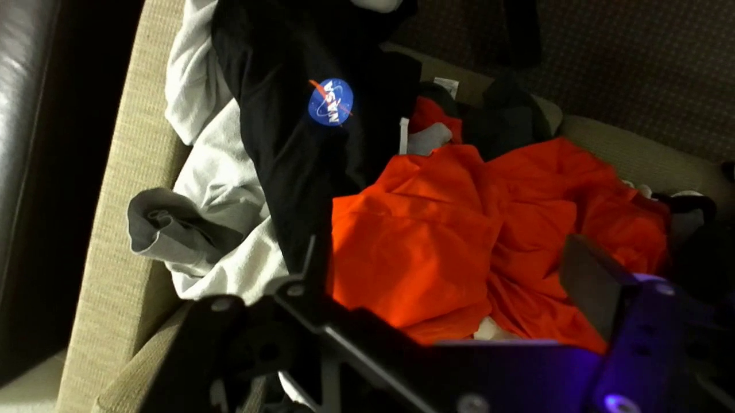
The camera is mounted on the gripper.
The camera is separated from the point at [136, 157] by 64.7 centimeters.
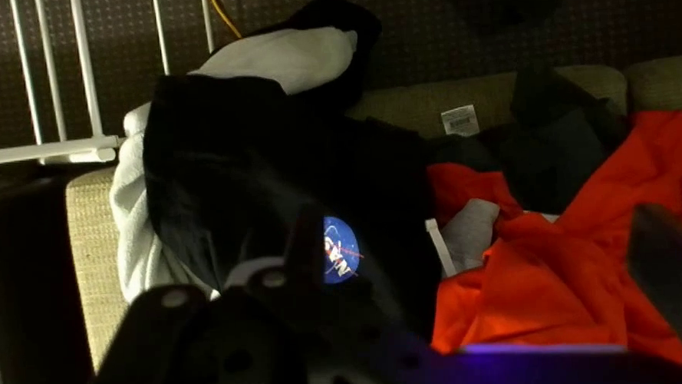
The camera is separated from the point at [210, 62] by 65.6 centimeters.
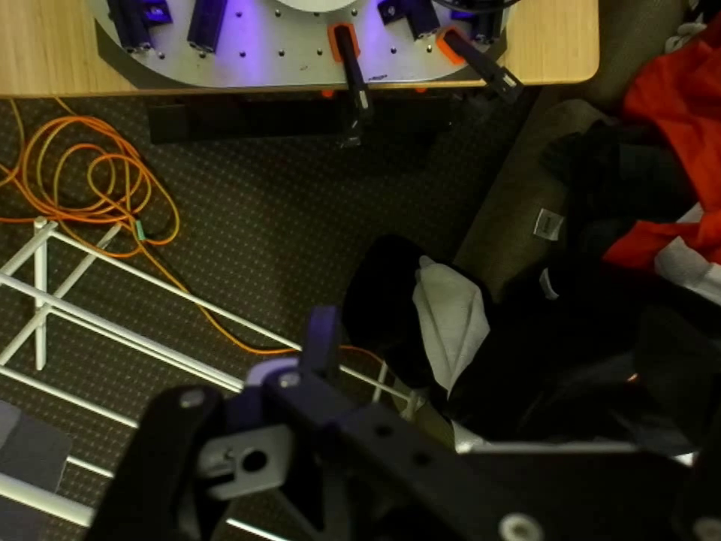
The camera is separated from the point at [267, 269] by 132.7 centimeters.
